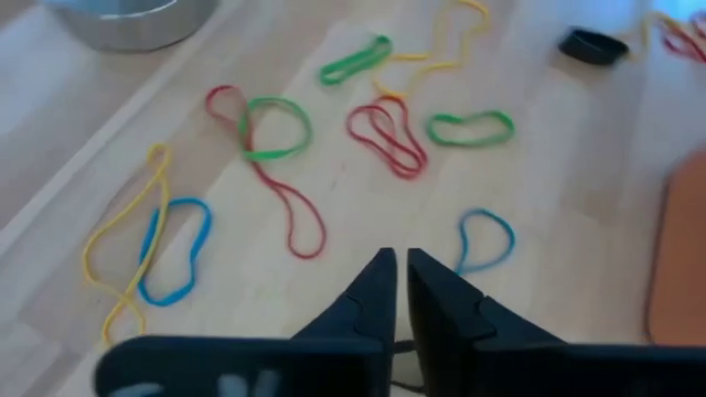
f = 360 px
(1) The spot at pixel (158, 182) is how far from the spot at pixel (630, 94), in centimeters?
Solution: 41.2 cm
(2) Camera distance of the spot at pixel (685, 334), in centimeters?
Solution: 21.5 cm
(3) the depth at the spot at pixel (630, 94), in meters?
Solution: 0.331 m
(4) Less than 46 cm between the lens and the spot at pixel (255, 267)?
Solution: Yes
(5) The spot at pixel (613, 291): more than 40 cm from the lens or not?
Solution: No
